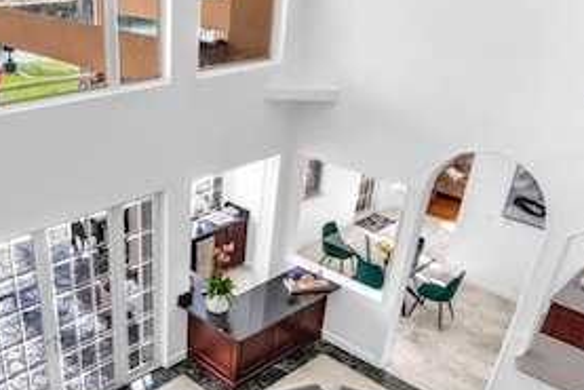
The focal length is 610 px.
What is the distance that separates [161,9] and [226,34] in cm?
129

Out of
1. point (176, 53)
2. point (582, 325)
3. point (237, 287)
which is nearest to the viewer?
point (176, 53)

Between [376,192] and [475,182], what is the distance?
97.4 inches

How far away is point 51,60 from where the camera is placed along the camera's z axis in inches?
219

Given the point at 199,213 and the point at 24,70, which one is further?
the point at 199,213

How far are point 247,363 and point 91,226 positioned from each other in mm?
2660

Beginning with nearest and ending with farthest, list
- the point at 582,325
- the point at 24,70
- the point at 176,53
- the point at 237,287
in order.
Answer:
1. the point at 24,70
2. the point at 176,53
3. the point at 582,325
4. the point at 237,287

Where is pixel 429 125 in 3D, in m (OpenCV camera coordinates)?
(1.41, -0.70, 7.24)

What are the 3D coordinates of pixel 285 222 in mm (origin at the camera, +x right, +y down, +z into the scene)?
(-137, 405, 8693)

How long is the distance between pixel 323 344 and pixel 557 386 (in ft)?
9.56

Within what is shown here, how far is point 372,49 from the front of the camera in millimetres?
7456

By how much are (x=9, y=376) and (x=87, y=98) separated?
2.95 m

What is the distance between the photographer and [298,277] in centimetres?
826

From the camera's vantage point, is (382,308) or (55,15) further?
(382,308)

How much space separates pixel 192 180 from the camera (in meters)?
7.04

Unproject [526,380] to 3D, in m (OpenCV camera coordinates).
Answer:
(2.48, 2.05, 6.99)

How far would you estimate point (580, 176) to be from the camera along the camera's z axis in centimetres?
644

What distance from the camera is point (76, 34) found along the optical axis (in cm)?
552

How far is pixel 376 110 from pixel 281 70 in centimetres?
123

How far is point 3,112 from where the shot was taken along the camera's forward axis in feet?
16.2

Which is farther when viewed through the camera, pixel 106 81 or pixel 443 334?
pixel 443 334

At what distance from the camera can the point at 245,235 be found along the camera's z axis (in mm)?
10069

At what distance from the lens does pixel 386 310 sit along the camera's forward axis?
798 cm
